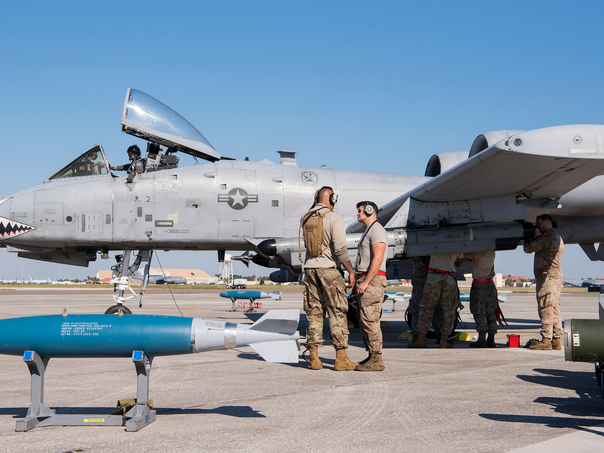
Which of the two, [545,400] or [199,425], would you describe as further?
[545,400]

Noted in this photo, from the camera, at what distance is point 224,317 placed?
17.2 meters

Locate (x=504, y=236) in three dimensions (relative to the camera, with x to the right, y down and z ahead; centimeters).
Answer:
(378, 18, 990)

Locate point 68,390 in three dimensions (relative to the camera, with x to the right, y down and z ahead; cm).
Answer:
(-247, 173, 549)

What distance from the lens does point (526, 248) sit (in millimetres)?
9240

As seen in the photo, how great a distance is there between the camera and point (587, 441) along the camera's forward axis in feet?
12.3

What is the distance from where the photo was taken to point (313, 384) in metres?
5.80

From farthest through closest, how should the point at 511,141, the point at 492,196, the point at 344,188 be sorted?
1. the point at 344,188
2. the point at 492,196
3. the point at 511,141

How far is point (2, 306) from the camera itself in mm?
24358

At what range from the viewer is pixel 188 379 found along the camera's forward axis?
6155mm

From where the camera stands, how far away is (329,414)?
14.7 feet

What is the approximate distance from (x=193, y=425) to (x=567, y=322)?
309 centimetres

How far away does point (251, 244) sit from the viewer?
1163 cm

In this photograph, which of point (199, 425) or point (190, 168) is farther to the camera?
point (190, 168)

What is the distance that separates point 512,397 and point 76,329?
4.14m

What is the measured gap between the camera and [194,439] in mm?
3708

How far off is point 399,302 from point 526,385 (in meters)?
35.5

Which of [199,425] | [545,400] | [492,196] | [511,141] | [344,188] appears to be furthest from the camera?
[344,188]

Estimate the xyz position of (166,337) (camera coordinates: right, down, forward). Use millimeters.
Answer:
(-1123, 919, 4323)

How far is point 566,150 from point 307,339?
4763 millimetres

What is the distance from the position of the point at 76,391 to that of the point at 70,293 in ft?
164

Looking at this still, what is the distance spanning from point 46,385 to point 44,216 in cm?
635

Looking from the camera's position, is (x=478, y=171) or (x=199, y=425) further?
(x=478, y=171)
